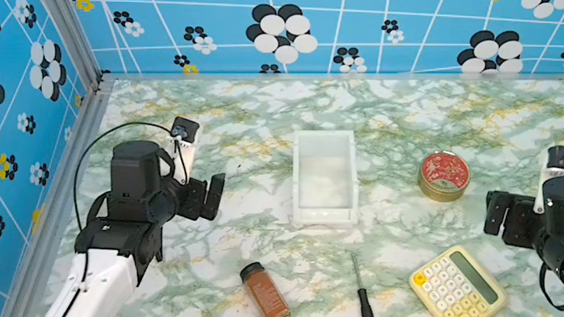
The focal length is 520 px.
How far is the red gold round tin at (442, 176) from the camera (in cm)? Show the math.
Opposite edges: (424, 158), (461, 195)
Real span ≈ 10.0 cm
Apparent span = √((461 - 424)² + (195 - 158)²) = 52 px
Distance from the camera = focal length · real span / apparent span = 520 · 10.0 / 52 = 100.0 cm
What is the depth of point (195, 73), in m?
1.274
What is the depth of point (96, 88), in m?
1.233
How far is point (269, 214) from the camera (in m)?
0.996
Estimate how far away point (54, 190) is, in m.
1.090
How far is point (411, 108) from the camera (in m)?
1.169
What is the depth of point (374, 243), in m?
0.956
